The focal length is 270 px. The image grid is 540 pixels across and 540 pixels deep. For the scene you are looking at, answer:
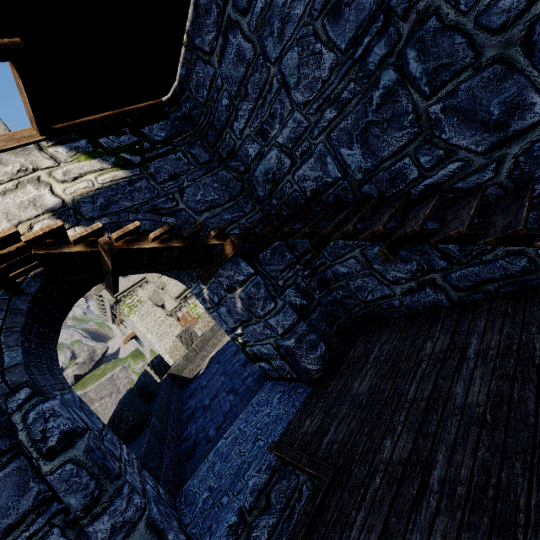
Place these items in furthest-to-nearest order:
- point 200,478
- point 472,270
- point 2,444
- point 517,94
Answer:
point 200,478
point 472,270
point 2,444
point 517,94

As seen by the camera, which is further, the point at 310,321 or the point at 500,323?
the point at 310,321

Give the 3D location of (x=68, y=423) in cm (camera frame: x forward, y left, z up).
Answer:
(313, 233, -177)

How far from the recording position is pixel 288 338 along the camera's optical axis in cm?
468

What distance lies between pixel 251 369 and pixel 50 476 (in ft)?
18.9

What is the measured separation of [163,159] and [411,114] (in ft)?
13.0

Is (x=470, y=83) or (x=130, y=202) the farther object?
(x=130, y=202)

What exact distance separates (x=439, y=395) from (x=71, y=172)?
5743 millimetres

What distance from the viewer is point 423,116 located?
119 inches

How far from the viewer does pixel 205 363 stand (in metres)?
14.2

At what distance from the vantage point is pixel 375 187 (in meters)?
3.82

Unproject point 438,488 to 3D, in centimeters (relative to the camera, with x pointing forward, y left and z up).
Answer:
(226, -141, -183)

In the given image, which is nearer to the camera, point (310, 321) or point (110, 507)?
point (110, 507)

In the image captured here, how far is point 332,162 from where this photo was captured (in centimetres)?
402

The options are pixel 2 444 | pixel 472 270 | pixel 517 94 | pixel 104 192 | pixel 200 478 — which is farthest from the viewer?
pixel 200 478

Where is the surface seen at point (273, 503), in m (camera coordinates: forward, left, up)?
(3.93, -0.06, -3.40)

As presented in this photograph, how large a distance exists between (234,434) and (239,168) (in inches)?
209

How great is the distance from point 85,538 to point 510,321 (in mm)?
5364

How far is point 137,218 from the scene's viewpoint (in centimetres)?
422

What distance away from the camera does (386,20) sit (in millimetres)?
2762

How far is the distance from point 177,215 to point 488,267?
465 cm

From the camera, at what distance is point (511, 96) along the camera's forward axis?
252 cm

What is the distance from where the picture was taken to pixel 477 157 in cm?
293
